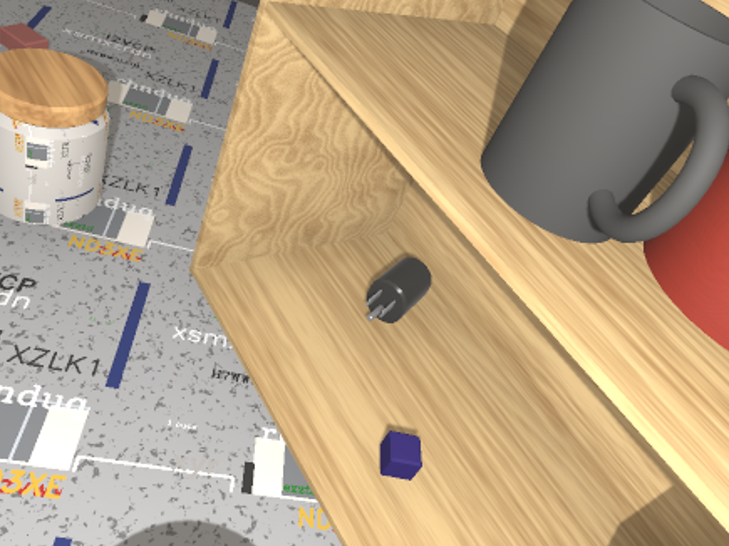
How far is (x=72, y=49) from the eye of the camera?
22.79 inches

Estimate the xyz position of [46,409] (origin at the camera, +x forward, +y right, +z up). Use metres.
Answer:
(0.340, -0.171, -0.073)

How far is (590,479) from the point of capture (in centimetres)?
43.0

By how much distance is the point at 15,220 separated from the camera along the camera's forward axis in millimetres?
411

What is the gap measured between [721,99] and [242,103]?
245 millimetres

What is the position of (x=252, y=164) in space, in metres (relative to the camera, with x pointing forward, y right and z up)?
(0.390, -0.071, 0.069)

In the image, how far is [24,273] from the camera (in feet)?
1.29

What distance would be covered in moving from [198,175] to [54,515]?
290 mm

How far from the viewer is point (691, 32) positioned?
19.1 centimetres

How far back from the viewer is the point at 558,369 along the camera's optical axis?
432 millimetres

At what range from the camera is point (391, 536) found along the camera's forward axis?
0.35 metres

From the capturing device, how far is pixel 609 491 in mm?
420

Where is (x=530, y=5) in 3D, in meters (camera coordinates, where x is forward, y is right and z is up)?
(0.393, 0.108, 0.174)

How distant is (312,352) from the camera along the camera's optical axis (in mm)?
425

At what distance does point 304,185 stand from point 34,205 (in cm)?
17.5
